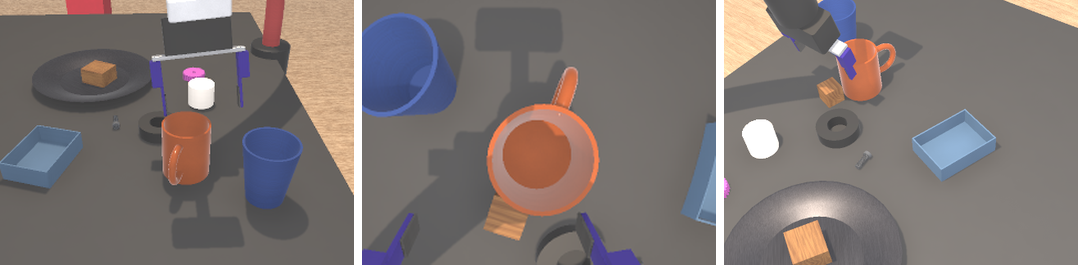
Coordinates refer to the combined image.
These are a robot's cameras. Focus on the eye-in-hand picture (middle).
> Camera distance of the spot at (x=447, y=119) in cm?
22.1
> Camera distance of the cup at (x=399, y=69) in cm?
19.2
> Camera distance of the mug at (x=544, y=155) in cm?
22.1
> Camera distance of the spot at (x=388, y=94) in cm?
17.9
